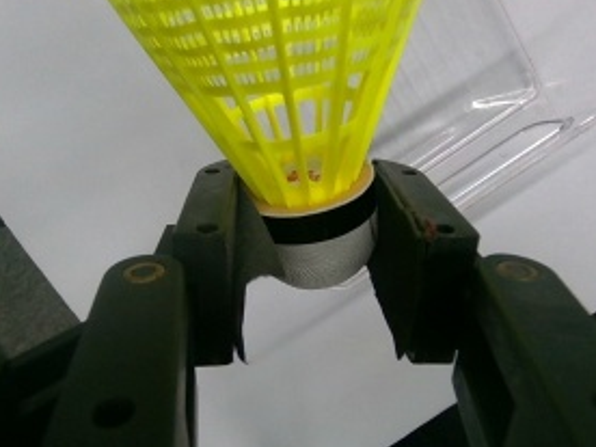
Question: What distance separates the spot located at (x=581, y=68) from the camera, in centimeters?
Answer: 32.5

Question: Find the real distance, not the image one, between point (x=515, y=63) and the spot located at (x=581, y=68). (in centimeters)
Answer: 5.5

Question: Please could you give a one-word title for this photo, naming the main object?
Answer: Shuttlecock

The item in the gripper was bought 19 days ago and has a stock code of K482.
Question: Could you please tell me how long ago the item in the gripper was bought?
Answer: 19 days ago

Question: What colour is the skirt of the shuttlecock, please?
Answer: Bright yellow

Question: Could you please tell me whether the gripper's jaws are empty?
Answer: No, the jaws are holding something.

